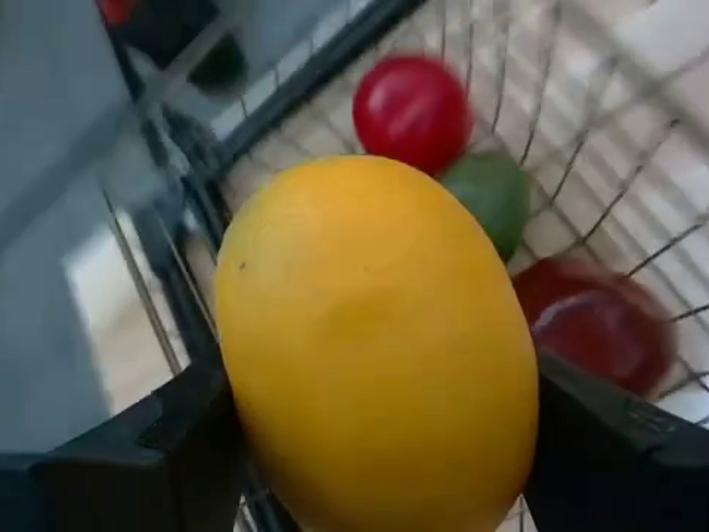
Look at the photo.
**Question:** Which sits in front relative to the camera, the yellow fruit at x=371, y=348 or the point at x=322, y=92?
**Answer:** yellow fruit at x=371, y=348

**Question:** The yellow fruit at x=371, y=348 to the point at x=34, y=53, how far in inches? Number only.
**Answer:** 99

**Question:** In this picture, how far from the camera is the point at x=195, y=231 in inches? Number only.
**Answer:** 15

**Question:** The point at x=34, y=53 vs the point at x=398, y=342: is the first one nearer the camera?
**Answer:** no

**Question:** In this picture, how far from the camera is the point at x=173, y=352 in inches? Number only.
**Answer:** 15

**Question:** depth from camera for the point at x=157, y=483
Answer in inches. Number only.
**Answer:** 2

